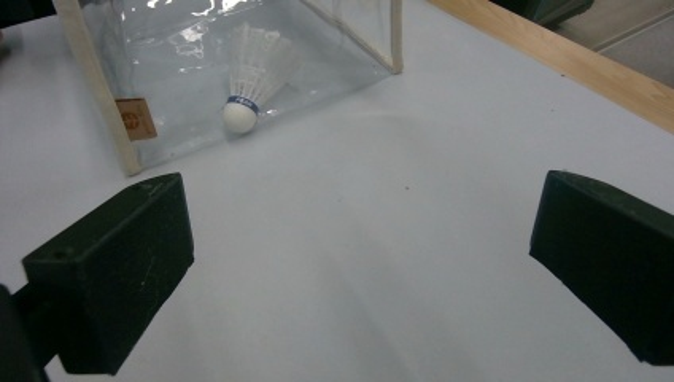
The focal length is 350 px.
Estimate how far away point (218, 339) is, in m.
0.184
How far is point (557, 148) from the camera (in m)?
0.262
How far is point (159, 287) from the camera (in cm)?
7.5
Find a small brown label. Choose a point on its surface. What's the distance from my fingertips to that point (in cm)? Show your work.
Where the fingertips would meet: at (363, 210), depth ≈ 11.2 cm
Small brown label: at (134, 110), depth ≈ 22.6 cm
Ahead = object depth - fingertip depth = 22.6 - 11.2 = 11.4 cm
Right of the fingertips ≈ -14.2 cm
Down from the fingertips ≈ -5.9 cm
Straight-line distance = √(ahead² + right² + down²) = √(11.4² + (-14.2)² + (-5.9)²) = 19.1 cm
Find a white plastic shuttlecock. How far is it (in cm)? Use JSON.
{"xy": [266, 61], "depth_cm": 28.0}
